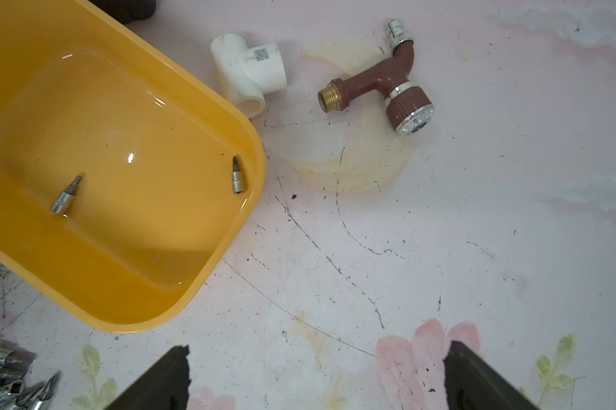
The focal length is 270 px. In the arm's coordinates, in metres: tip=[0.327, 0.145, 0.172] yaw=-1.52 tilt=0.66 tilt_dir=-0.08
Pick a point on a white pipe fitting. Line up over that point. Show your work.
White pipe fitting: at (251, 72)
Where the gripper would land: (299, 296)
Error right in the picture ≈ -0.045 m
Error up in the picture ≈ 0.179 m
Picture right, in the arm's axes = (cos(yaw), sin(yaw)) = (cos(-1.52), sin(-1.52)) = (0.051, -0.999)
Picture up, in the arm's axes = (-sin(yaw), cos(yaw)) = (0.999, 0.051)
Move = error right × picture right + error up × picture up = -0.045 × (0.051, -0.999) + 0.179 × (0.999, 0.051) = (0.177, 0.054) m
New position = tip + move = (0.327, 0.145) + (0.177, 0.054) = (0.504, 0.199) m
Distance to move = √(0.177² + 0.054²) = 0.185 m
Lined up before moving (within 0.02 m)? 0.185 ≥ 0.02, so no
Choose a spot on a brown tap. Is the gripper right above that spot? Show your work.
Brown tap: at (411, 108)
Where the gripper would land: (299, 296)
Error right in the picture ≈ 0.096 m
Error up in the picture ≈ 0.154 m
Picture right, in the arm's axes = (cos(yaw), sin(yaw)) = (cos(-1.52), sin(-1.52)) = (0.051, -0.999)
Picture up, in the arm's axes = (-sin(yaw), cos(yaw)) = (0.999, 0.051)
Move = error right × picture right + error up × picture up = 0.096 × (0.051, -0.999) + 0.154 × (0.999, 0.051) = (0.159, -0.088) m
New position = tip + move = (0.327, 0.145) + (0.159, -0.088) = (0.486, 0.057) m
Distance to move = √(0.159² + (-0.088)²) = 0.182 m
Lined up (within 0.02 m)? 0.182 ≥ 0.02, so no
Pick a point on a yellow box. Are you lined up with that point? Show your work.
Yellow box: at (56, 99)
Where the gripper would land: (299, 296)
Error right in the picture ≈ -0.223 m
Error up in the picture ≈ 0.164 m
Picture right, in the arm's axes = (cos(yaw), sin(yaw)) = (cos(-1.52), sin(-1.52)) = (0.051, -0.999)
Picture up, in the arm's axes = (-sin(yaw), cos(yaw)) = (0.999, 0.051)
Move = error right × picture right + error up × picture up = -0.223 × (0.051, -0.999) + 0.164 × (0.999, 0.051) = (0.152, 0.231) m
New position = tip + move = (0.327, 0.145) + (0.152, 0.231) = (0.479, 0.376) m
Distance to move = √(0.152² + 0.231²) = 0.277 m
Lined up (within 0.02 m)? 0.277 ≥ 0.02, so no
